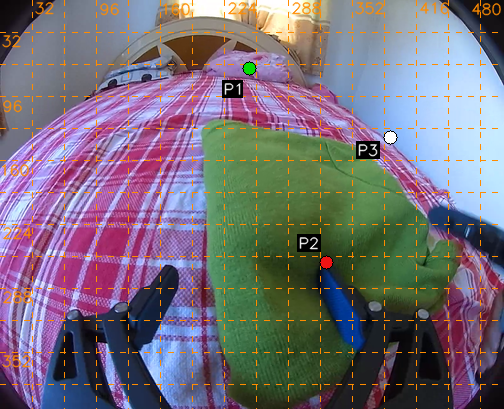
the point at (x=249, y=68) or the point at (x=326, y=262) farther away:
The point at (x=249, y=68).
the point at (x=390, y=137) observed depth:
1229 millimetres.
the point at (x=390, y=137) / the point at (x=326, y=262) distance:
1792 millimetres.
